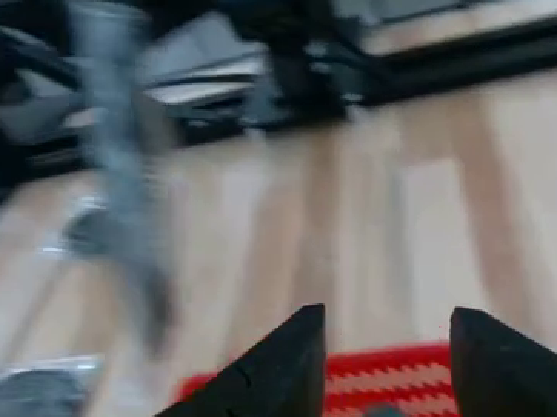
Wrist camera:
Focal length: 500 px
Horizontal centring requires the red tray at x=399, y=376 to move toward the left.
Gripper direction (vertical, image) to get closer to the red tray at x=399, y=376: down.
